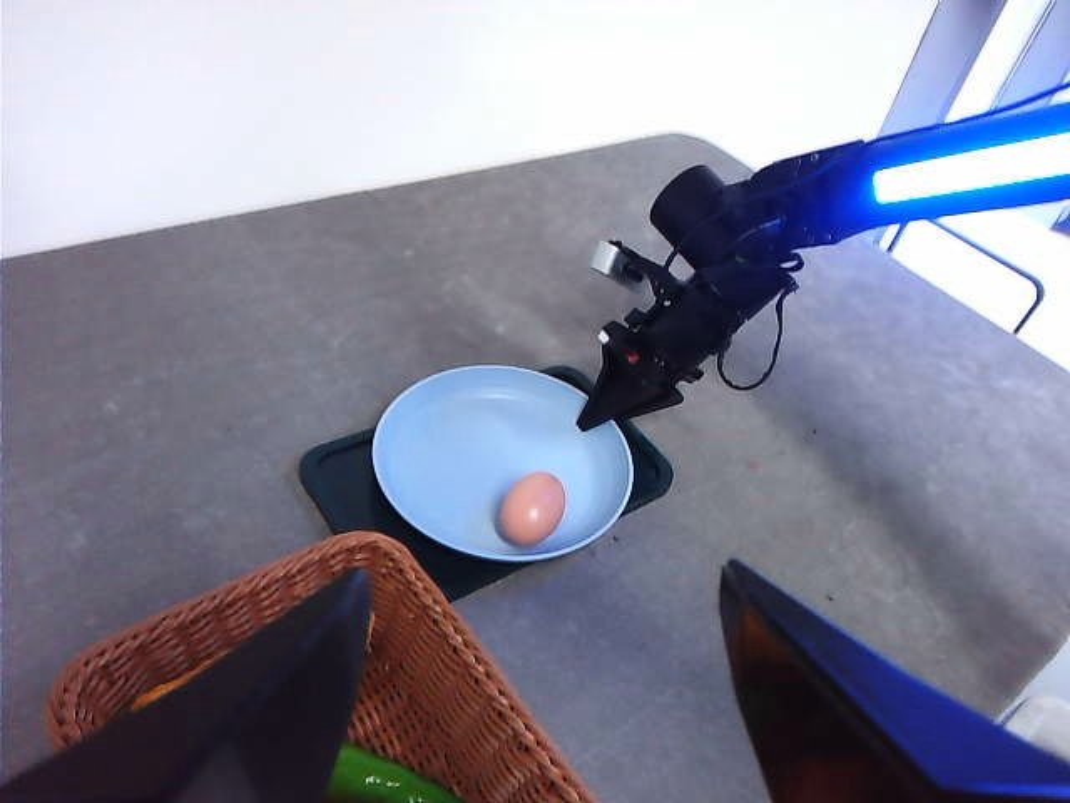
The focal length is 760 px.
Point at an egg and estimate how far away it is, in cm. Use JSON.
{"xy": [530, 507], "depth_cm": 55.9}
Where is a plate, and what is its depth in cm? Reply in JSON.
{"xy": [462, 444], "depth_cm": 62.8}
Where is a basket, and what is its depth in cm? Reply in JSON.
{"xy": [417, 670], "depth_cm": 45.7}
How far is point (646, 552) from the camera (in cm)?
58.8
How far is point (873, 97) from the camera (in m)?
1.549
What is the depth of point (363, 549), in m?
0.474
